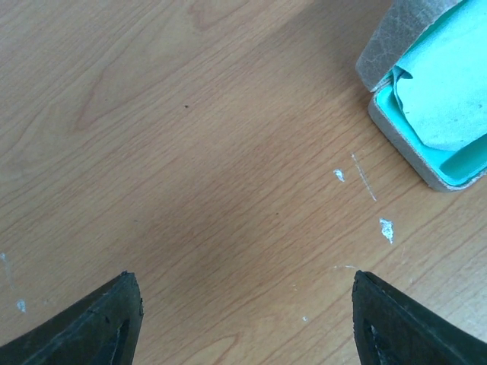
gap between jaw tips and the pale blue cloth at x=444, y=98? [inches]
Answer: 6.0
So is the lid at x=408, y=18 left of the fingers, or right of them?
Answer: right
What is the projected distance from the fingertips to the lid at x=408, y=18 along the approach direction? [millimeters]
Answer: 46
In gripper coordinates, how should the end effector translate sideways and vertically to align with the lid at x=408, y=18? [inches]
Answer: right: 2.2 and up: 3.2
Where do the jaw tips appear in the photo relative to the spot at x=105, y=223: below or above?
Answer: Below
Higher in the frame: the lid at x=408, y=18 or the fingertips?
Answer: The lid at x=408, y=18
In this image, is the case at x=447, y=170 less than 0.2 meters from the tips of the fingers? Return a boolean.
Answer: True
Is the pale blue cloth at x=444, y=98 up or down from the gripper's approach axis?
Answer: up
